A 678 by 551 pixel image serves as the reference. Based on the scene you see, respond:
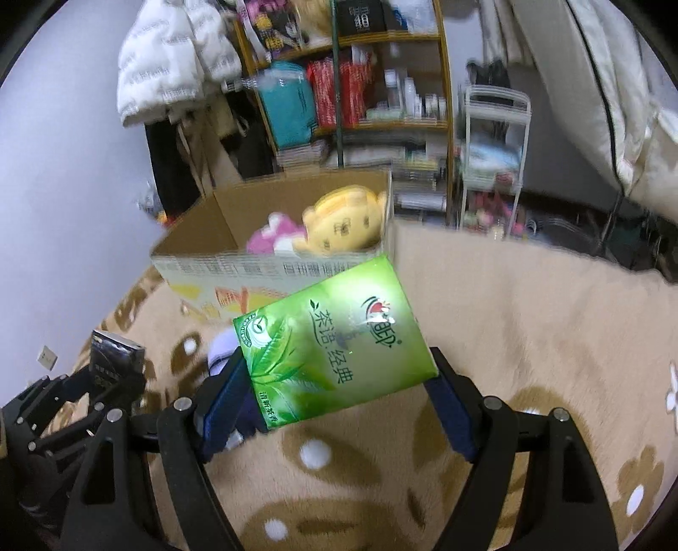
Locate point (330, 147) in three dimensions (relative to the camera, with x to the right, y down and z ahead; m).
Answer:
(-0.030, -0.520, 0.927)

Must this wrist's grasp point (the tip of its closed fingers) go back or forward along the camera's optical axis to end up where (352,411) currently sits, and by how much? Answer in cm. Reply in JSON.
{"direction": "forward", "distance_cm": 7.9}

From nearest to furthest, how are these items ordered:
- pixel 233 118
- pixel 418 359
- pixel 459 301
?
pixel 418 359, pixel 459 301, pixel 233 118

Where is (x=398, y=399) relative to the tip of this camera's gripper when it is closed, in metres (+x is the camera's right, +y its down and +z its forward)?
(0.052, 0.067, 0.078)

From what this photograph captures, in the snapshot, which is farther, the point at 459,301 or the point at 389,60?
the point at 389,60

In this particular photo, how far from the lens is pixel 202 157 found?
2.888ft

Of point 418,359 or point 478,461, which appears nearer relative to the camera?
point 478,461

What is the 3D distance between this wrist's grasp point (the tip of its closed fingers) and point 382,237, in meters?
0.09

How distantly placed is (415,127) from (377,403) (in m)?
0.85

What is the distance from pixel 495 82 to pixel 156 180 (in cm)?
123.2

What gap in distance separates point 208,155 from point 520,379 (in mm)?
1163

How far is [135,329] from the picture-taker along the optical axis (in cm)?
32.3

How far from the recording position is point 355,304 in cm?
9.8

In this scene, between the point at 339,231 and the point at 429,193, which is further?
the point at 429,193

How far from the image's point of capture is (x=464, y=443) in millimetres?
63

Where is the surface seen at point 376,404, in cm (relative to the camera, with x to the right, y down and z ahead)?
(3.3, 10.8, 20.9)

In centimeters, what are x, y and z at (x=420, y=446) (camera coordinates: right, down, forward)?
(6.7, 13.5, 17.5)

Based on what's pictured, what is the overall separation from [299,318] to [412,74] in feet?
3.61

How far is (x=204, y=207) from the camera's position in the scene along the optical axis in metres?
0.31

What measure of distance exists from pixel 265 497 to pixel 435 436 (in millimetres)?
154

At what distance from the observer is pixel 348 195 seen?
26.6 cm

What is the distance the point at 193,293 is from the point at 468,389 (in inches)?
10.74

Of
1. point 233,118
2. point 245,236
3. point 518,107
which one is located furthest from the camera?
point 233,118

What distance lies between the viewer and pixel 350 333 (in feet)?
0.31

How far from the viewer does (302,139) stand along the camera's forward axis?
859mm

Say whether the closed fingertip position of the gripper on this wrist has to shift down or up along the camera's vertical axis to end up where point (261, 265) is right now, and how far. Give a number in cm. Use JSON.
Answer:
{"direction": "up", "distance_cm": 4.9}

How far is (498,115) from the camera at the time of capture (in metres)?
0.49
